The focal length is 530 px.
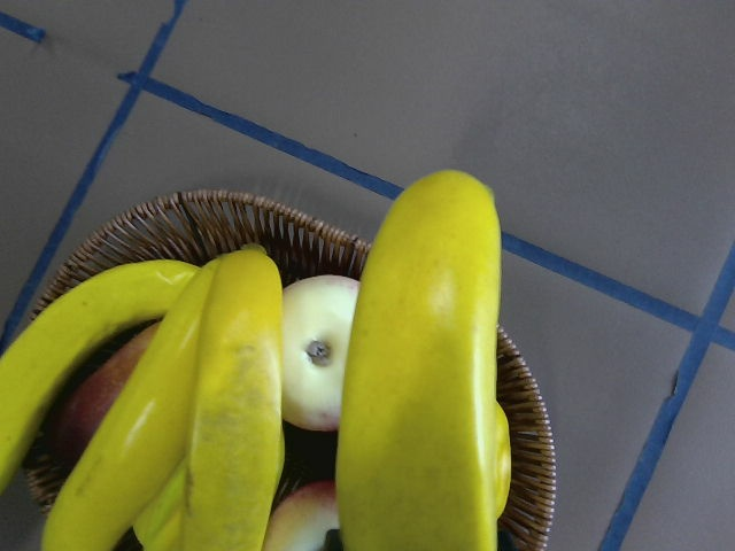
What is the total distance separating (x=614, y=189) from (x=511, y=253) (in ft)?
0.241

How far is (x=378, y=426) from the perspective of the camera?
0.126 meters

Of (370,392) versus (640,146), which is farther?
(640,146)

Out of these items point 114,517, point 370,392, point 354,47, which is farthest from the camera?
point 354,47

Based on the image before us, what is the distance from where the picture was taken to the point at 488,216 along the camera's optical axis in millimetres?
153

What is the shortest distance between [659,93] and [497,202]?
0.394 feet

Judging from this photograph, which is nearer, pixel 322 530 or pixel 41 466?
pixel 322 530

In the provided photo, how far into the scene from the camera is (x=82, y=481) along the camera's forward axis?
0.812 ft

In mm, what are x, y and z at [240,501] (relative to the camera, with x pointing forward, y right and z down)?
(222, -54, 95)

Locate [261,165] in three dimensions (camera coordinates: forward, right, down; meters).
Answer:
(0.356, -0.072, -0.072)

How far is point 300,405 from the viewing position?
256 mm

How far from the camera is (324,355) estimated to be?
25.5cm

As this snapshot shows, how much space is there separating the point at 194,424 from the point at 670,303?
27.0 centimetres

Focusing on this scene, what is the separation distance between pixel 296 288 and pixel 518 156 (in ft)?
0.548

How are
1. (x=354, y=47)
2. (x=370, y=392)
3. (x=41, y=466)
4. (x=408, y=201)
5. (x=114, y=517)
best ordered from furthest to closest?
(x=354, y=47), (x=41, y=466), (x=114, y=517), (x=408, y=201), (x=370, y=392)

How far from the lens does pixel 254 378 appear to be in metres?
0.221

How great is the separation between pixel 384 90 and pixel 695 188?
202mm

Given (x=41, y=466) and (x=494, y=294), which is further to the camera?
(x=41, y=466)

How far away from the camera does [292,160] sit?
35.4 centimetres

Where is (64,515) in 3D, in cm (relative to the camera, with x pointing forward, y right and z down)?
(24.6, -14.1, 11.3)

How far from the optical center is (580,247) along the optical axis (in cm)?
32.3

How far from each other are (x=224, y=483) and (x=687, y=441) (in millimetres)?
257

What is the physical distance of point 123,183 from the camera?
14.45 inches
